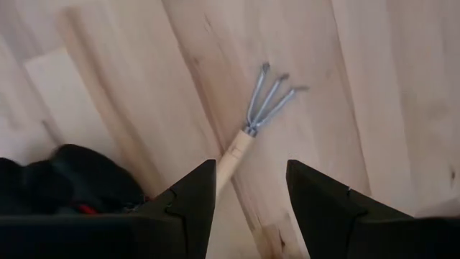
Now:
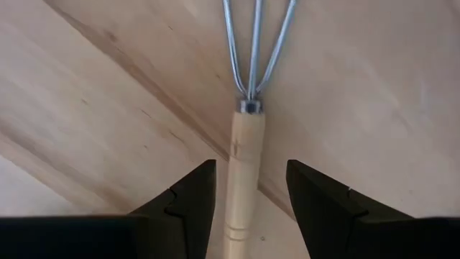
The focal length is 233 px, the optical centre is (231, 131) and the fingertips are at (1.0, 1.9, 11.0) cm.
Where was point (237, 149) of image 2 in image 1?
[233, 149]
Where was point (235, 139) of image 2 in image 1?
[234, 144]
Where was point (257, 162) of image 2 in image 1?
[240, 160]
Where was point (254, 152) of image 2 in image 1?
[241, 154]
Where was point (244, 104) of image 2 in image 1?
[247, 129]
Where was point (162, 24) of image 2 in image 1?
[226, 68]
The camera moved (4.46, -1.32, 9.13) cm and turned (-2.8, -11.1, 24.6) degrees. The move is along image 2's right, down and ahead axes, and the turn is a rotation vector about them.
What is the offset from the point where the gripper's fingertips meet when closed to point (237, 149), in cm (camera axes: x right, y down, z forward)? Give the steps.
Same point in image 1: (233, 149)
Lens distortion: small
Without the rotation = (233, 149) rotated by (2.8, 11.1, -24.6) degrees = (282, 126)
Disparity in x = 282 − 237 = 45 px
Pixels from centre = 282 − 231 = 51 px
Depth = (focal length × move right − pixels from centre × move ahead) ÷ disparity = (233 × 4.46 − 51 × 9.13) ÷ 45 = (1039.18 − 465.63) ÷ 45 = 573.55 ÷ 45 = 12.7 cm
Right of the camera = (x − centre x) × depth ÷ focal length = (237 − 231) × 12.7 ÷ 233 = 0.3 cm
Down from the camera = (y − centre y) × depth ÷ focal length = (149 − 131) × 12.7 ÷ 233 = 1.0 cm
Offset = (right, down, depth) − fingertips = (0.3, 1.0, 12.7) − (1.0, 1.9, 11.0) = (-0.7, -0.9, 1.7) cm
Between the fingers? no
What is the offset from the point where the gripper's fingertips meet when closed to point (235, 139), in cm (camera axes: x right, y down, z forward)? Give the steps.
Same point in image 1: (234, 144)
Lens distortion: small
Without the rotation = (234, 144) rotated by (2.8, 11.1, -24.6) degrees = (281, 121)
Disparity in x = 281 − 235 = 46 px
Pixels from centre = 281 − 231 = 50 px
Depth = (focal length × move right − pixels from centre × move ahead) ÷ disparity = (233 × 4.46 − 50 × 9.13) ÷ 46 = (1039.18 − 456.5) ÷ 46 = 582.68 ÷ 46 = 12.7 cm
Right of the camera = (x − centre x) × depth ÷ focal length = (235 − 231) × 12.7 ÷ 233 = 0.2 cm
Down from the camera = (y − centre y) × depth ÷ focal length = (139 − 131) × 12.7 ÷ 233 = 0.4 cm
Offset = (right, down, depth) − fingertips = (0.2, 0.4, 12.7) − (1.0, 1.9, 11.0) = (-0.8, -1.5, 1.7) cm
Between the fingers? no
